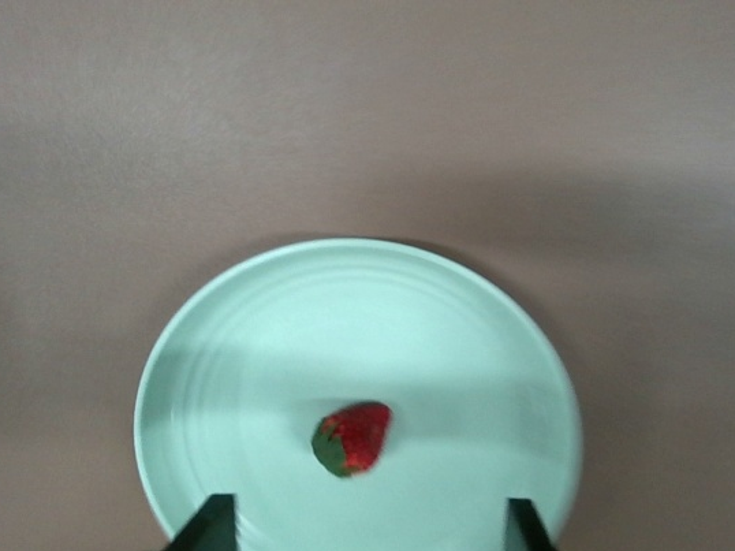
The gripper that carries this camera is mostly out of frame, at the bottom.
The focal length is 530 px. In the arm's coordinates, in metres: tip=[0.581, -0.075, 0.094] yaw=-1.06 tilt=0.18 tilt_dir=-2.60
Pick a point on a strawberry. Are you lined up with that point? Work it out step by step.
Strawberry: pixel (350, 436)
Where the gripper would land: (380, 424)
Error right in the picture ≈ -0.014 m
Error up in the picture ≈ -0.002 m
Picture right, in the arm's axes = (cos(yaw), sin(yaw)) = (cos(-1.06), sin(-1.06)) = (0.489, -0.872)
Picture up, in the arm's axes = (-sin(yaw), cos(yaw)) = (0.872, 0.489)
Move = error right · picture right + error up · picture up = -0.014 · (0.489, -0.872) + (-0.002) · (0.872, 0.489) = (-0.009, 0.011) m
Target = tip + move = (0.581, -0.075) + (-0.009, 0.011) = (0.572, -0.064) m
Length of the move = √((-0.009)² + 0.011²) = 0.014 m
Lined up (within 0.02 m)? 0.014 < 0.02, so yes
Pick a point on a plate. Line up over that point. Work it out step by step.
Plate: pixel (316, 327)
Where the gripper would land: (380, 424)
Error right in the picture ≈ -0.028 m
Error up in the picture ≈ 0.043 m
Picture right, in the arm's axes = (cos(yaw), sin(yaw)) = (cos(-1.06), sin(-1.06)) = (0.489, -0.872)
Picture up, in the arm's axes = (-sin(yaw), cos(yaw)) = (0.872, 0.489)
Move = error right · picture right + error up · picture up = -0.028 · (0.489, -0.872) + 0.043 · (0.872, 0.489) = (0.024, 0.045) m
Target = tip + move = (0.581, -0.075) + (0.024, 0.045) = (0.605, -0.030) m
Length of the move = √(0.024² + 0.045²) = 0.051 m
Already lined up (within 0.02 m)? 0.051 ≥ 0.02, so no
